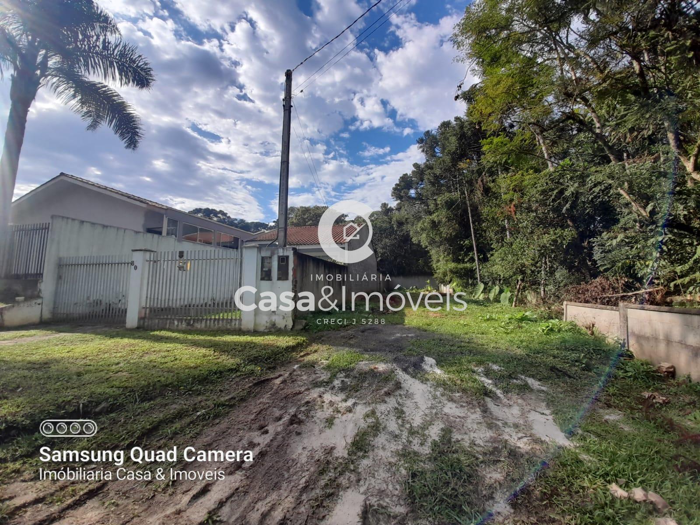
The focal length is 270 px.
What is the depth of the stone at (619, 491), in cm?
158.7
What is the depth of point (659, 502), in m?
1.492
